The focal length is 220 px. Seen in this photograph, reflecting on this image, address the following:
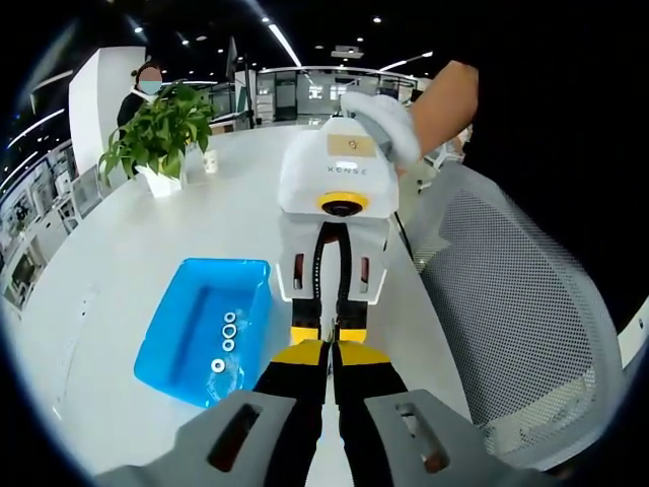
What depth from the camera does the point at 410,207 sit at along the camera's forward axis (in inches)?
80.81

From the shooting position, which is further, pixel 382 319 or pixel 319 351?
pixel 382 319

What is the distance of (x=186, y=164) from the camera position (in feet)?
2.522

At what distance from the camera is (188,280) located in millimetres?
229

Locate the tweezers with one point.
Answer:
(331, 330)

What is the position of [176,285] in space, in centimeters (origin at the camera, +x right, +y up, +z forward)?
(-18.1, -5.0, 20.6)

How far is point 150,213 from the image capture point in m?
0.434

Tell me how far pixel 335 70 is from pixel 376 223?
6.232 meters

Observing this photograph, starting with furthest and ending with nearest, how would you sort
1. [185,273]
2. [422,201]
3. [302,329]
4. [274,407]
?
1. [422,201]
2. [185,273]
3. [302,329]
4. [274,407]

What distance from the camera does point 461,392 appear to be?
153 mm

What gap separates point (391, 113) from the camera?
101 mm

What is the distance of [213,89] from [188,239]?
619.1 cm

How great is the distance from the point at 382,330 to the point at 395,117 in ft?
0.693

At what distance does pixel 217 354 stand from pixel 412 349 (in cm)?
21.4

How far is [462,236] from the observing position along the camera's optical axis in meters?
0.265

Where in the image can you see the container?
(173, 336)

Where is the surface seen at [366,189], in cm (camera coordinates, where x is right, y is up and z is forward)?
(1.9, 2.7, 10.2)

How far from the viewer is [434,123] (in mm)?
231

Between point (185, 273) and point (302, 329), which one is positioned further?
point (185, 273)
